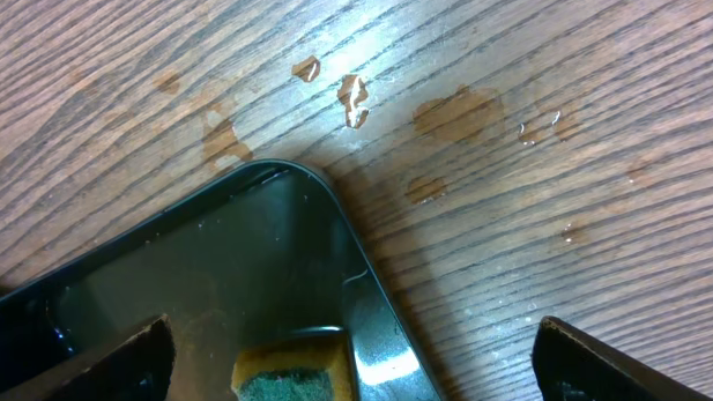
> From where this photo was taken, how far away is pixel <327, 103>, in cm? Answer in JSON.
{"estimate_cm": 16.2}
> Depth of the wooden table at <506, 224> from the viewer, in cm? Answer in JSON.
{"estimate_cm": 16.7}
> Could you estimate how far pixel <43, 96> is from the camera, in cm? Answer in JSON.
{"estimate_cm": 17.5}
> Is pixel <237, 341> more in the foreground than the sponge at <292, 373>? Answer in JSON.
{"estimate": false}
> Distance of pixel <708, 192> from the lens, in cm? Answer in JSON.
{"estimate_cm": 15.5}
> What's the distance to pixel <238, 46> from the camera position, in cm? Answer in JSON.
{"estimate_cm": 16.0}
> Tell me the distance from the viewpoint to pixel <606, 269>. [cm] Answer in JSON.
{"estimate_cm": 16.7}
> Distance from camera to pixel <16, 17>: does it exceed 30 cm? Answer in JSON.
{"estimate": false}
